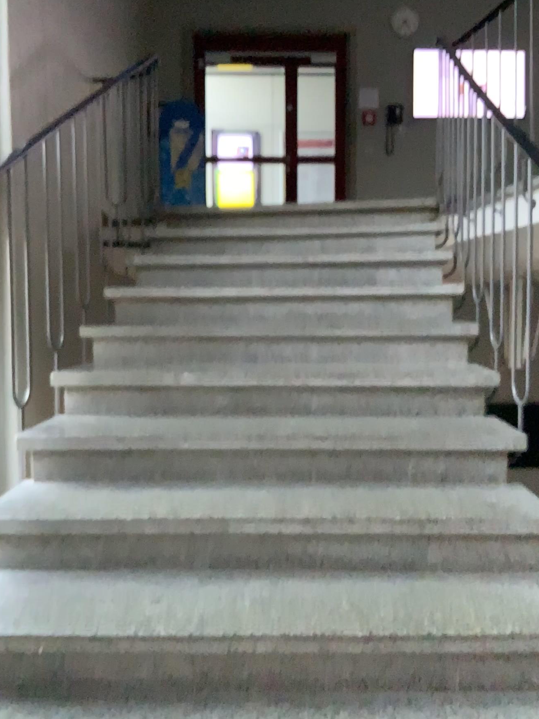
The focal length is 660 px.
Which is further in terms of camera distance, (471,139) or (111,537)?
(471,139)

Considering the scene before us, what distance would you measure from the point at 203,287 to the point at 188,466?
1.22 metres

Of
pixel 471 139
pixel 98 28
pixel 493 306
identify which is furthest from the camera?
pixel 98 28

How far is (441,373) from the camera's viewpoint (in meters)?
2.42

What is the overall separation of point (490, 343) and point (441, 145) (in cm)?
109

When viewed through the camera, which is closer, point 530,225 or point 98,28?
point 530,225

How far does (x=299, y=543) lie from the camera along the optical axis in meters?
1.85

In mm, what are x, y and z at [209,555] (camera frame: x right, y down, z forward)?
(-166, 546, 1846)

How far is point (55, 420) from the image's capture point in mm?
2266

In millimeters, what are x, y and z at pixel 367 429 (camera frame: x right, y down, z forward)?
(319, 228, 2161)

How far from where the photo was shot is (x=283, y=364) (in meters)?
2.53

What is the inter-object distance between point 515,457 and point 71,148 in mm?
2391

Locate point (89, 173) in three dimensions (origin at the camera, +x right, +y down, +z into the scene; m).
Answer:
(-0.81, -0.84, 2.96)

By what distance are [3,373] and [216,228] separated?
65.6 inches

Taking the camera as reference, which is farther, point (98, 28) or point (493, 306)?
point (98, 28)

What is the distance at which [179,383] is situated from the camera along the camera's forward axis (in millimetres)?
2441

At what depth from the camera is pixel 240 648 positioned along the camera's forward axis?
155 centimetres

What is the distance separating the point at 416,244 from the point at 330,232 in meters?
0.47

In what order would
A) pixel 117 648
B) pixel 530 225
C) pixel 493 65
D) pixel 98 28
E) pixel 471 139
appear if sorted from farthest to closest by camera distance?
pixel 98 28 → pixel 493 65 → pixel 471 139 → pixel 530 225 → pixel 117 648

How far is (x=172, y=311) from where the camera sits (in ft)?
9.82

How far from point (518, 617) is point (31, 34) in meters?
3.01

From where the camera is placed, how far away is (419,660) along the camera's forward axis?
156cm

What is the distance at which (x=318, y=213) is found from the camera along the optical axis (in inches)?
147
